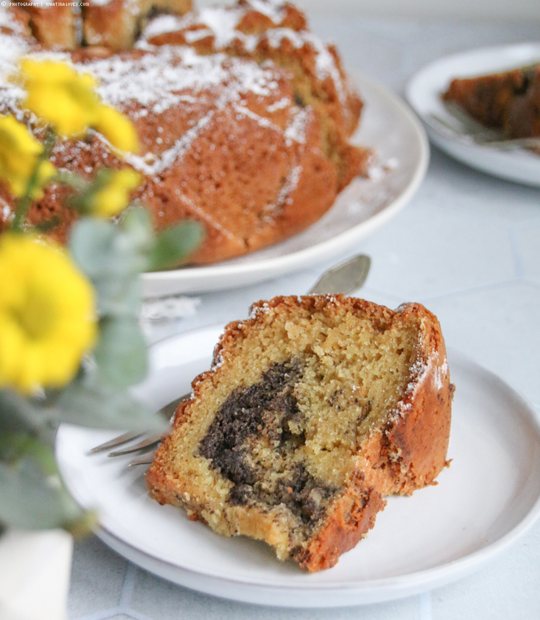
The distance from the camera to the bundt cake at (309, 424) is 39 cm.
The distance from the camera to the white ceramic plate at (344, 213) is 56 cm.
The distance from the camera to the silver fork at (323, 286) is 47 cm.
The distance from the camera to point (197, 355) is 44 cm.
